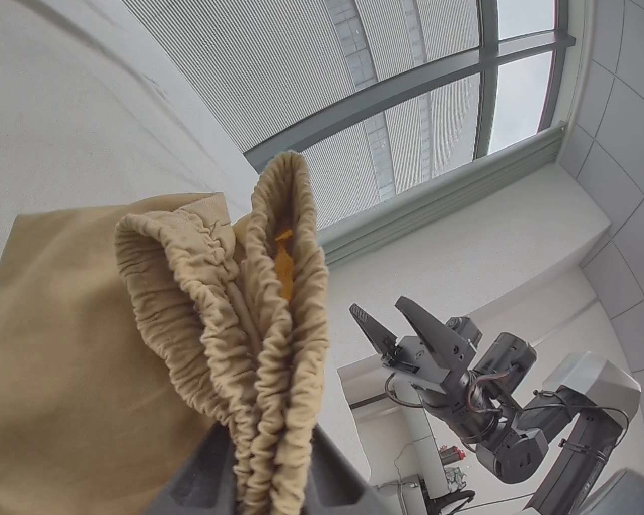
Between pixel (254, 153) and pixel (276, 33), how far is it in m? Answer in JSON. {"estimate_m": 0.61}
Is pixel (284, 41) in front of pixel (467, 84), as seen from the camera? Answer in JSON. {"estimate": true}
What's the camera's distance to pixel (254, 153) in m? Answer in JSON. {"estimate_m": 1.33}
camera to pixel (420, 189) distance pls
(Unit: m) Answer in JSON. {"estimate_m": 1.82}
